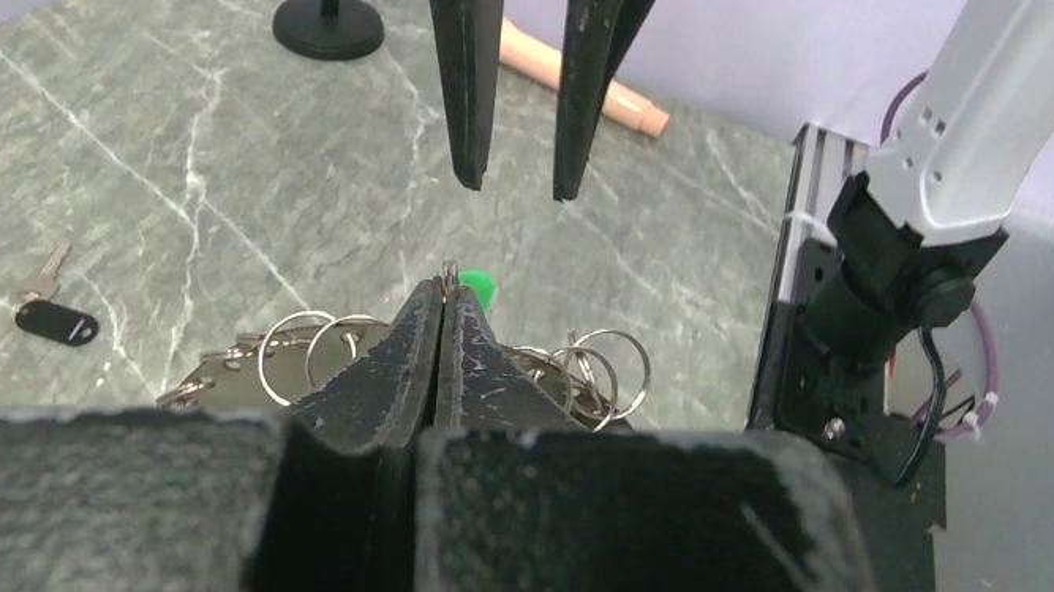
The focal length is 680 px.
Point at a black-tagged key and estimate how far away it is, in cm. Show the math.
Position in the image: (43, 318)
Edge pixels: (17, 310), (95, 336)
Size in pixels = √((95 - 17)² + (336 - 310)²) = 82 px
Actual size ≈ 5.0 cm
Depth = focal length × actual size / size in pixels = 680 × 5.0 / 82 = 41.5 cm
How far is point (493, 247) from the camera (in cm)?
52.3
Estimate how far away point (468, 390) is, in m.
0.087
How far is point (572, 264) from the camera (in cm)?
52.5
